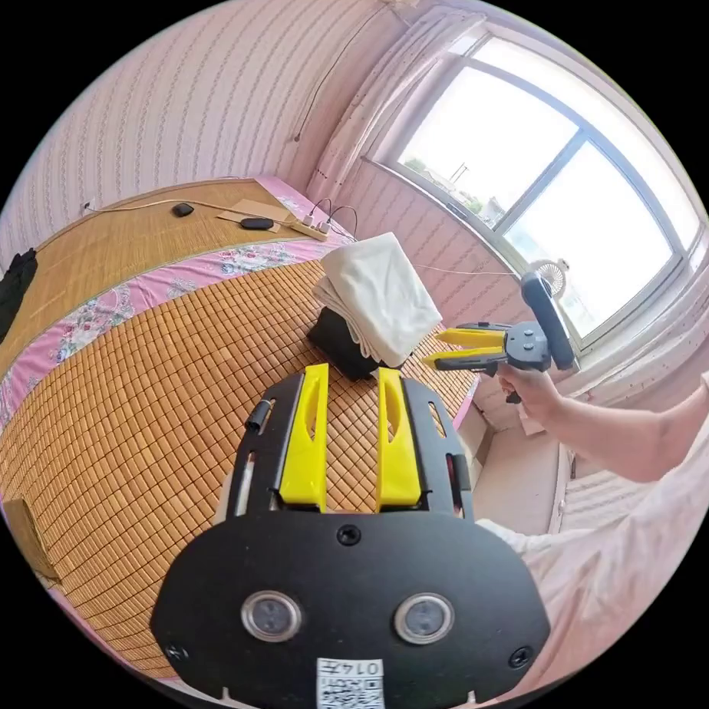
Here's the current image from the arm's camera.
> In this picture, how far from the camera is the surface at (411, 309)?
458 millimetres.
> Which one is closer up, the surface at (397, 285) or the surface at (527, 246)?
The surface at (397, 285).
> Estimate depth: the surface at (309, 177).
1373 millimetres.
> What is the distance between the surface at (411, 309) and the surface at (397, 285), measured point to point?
62 millimetres.
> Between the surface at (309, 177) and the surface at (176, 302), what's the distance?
1532 millimetres.
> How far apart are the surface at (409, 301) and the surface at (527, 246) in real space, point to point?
1363 millimetres.
